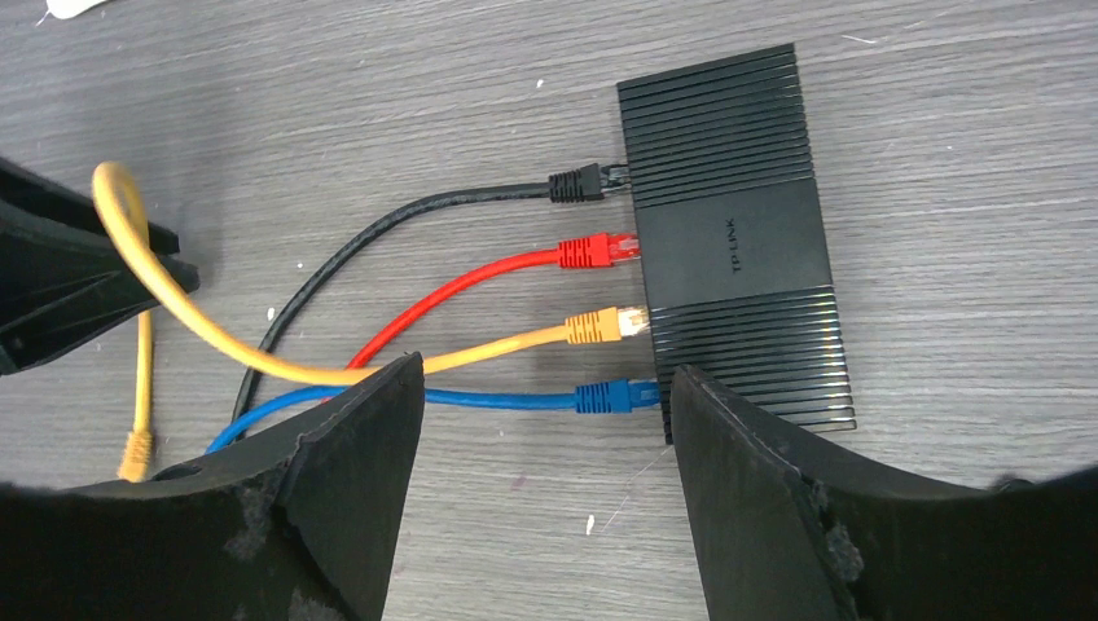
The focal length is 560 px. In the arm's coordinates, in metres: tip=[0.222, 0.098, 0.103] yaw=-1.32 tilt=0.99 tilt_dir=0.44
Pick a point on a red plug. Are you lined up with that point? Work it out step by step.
Red plug: pixel (596, 251)
Going straight down, the gripper lands at: (605, 368)
Offset right in the picture ~ 0.000 m
Offset up in the picture ~ 0.048 m
Picture right, in the arm's axes = (cos(yaw), sin(yaw)) = (cos(-1.32), sin(-1.32)) = (0.248, -0.969)
Picture up, in the arm's axes = (-sin(yaw), cos(yaw)) = (0.969, 0.248)
Move = offset right * picture right + offset up * picture up = 0.000 * (0.248, -0.969) + 0.048 * (0.969, 0.248) = (0.047, 0.012) m
New position = tip + move = (0.222, 0.098) + (0.047, 0.012) = (0.269, 0.110) m
Length of the move = sqrt(0.047**2 + 0.012**2) = 0.049 m
Lined up (within 0.02 m)? 0.049 >= 0.02, so no
